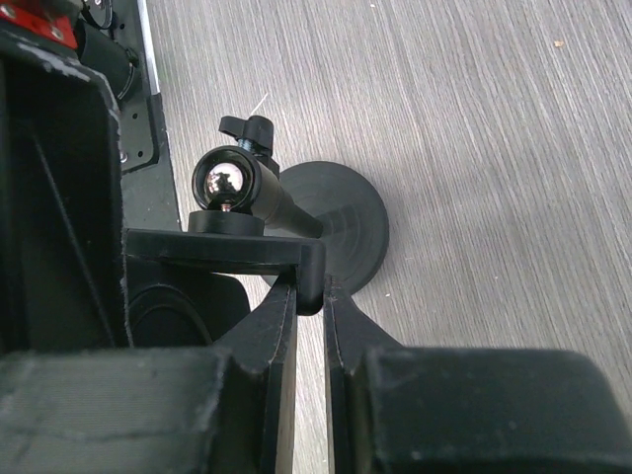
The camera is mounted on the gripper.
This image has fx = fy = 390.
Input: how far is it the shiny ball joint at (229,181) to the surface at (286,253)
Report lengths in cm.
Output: ~3.7 cm
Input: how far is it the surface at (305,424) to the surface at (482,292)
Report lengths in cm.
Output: ~17.2 cm
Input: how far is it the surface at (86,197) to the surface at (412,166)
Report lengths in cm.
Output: ~25.5 cm
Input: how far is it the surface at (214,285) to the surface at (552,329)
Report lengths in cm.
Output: ~22.9 cm
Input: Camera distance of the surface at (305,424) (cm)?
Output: ~30.8 cm
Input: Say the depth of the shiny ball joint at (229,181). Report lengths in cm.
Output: ~13.6 cm
